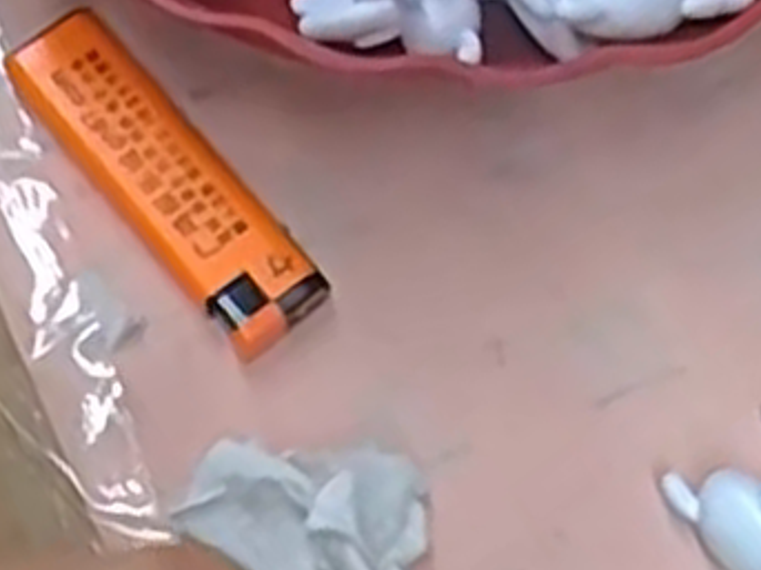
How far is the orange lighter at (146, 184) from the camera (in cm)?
32.0
